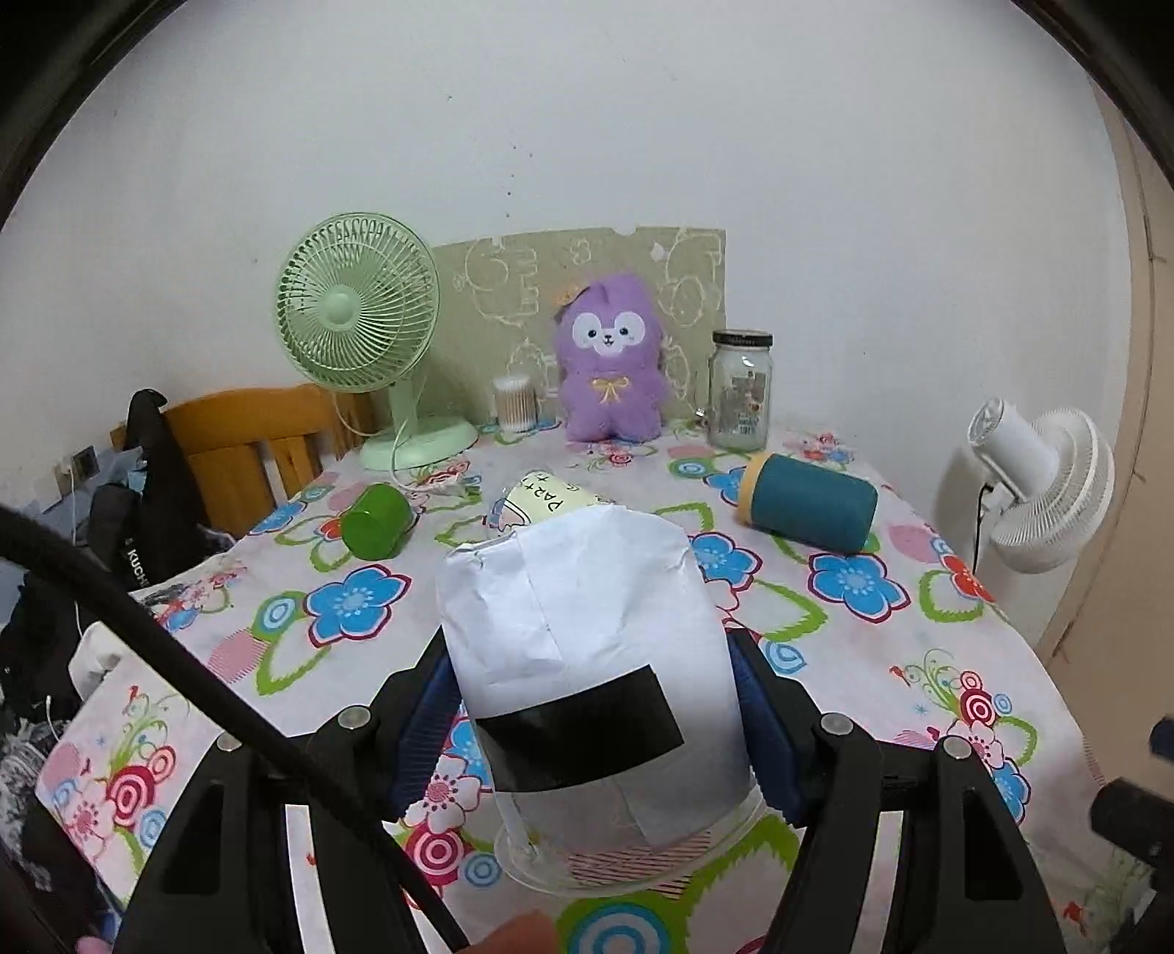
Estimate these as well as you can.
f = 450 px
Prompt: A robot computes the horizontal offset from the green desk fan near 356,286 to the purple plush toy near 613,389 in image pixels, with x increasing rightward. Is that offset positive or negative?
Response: Positive.

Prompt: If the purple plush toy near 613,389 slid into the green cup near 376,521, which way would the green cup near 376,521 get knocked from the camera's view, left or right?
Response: Left.

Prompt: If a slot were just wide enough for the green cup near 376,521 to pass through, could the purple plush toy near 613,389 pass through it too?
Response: No.

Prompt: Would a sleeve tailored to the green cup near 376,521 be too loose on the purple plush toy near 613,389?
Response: No.

